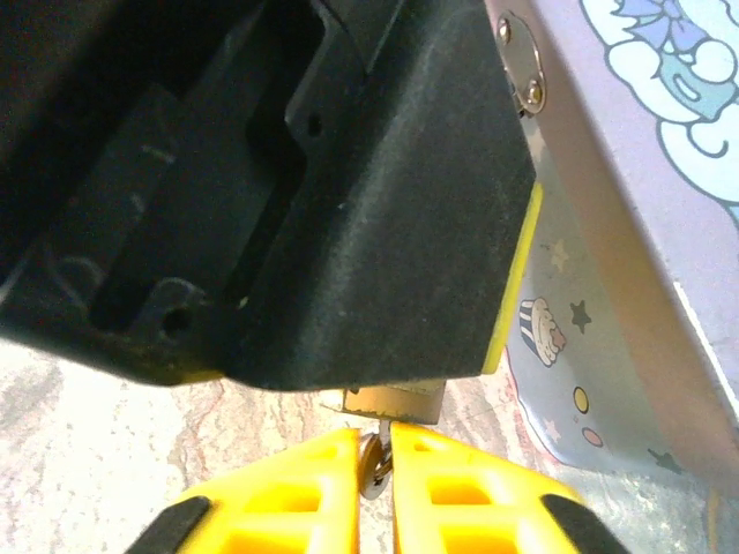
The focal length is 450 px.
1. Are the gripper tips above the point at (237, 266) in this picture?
no
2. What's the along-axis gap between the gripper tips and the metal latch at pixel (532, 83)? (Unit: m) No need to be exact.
0.02 m
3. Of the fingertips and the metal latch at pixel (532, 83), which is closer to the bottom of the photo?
the fingertips
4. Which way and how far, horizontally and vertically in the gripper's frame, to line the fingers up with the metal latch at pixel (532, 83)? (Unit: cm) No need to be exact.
right by 3 cm, up by 7 cm
